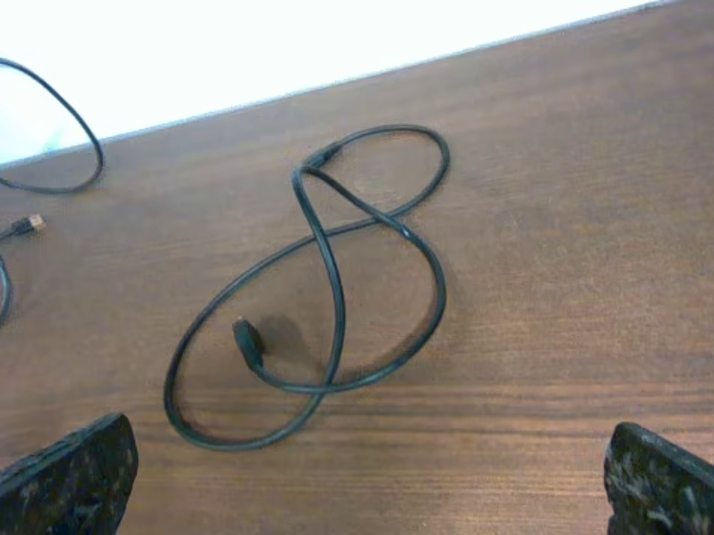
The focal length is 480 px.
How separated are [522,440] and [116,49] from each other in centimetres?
59.1

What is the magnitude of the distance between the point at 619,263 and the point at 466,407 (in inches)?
5.15

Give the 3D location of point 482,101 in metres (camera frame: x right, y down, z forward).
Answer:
(0.116, -0.153, 0.440)

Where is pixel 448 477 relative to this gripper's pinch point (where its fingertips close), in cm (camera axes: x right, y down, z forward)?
(4.3, 7.2, 14.8)

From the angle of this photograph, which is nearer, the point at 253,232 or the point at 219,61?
the point at 253,232

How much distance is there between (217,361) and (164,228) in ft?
0.620

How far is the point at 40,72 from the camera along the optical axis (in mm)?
599

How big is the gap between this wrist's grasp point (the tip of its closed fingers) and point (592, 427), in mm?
187

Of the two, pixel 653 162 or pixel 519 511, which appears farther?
pixel 653 162

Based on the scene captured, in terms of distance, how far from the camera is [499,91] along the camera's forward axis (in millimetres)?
442

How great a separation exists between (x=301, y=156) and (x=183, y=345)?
21.5 centimetres

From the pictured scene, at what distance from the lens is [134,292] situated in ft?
1.388

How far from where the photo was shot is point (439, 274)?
32.6cm

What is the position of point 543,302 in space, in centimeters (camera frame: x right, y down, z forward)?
(11.3, 2.1, 28.9)

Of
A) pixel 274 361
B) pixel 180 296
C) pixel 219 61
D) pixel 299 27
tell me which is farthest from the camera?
pixel 219 61

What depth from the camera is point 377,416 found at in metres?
0.276

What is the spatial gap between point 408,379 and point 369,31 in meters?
0.387

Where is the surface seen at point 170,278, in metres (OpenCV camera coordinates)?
(-0.159, 0.010, 0.418)

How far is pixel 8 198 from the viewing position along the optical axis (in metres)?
0.631

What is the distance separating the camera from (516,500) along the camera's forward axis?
22.6 centimetres

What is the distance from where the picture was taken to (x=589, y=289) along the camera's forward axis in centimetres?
28.4

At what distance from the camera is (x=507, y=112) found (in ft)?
1.374

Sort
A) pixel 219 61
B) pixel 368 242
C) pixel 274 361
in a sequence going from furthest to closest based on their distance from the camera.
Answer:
1. pixel 219 61
2. pixel 368 242
3. pixel 274 361

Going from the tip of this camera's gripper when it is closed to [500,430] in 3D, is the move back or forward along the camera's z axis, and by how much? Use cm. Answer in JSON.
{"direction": "forward", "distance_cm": 15.4}

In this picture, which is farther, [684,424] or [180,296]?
[180,296]

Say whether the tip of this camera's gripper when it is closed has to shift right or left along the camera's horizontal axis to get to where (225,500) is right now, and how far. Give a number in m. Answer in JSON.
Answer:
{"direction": "left", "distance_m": 0.078}

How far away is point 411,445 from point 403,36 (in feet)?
1.386
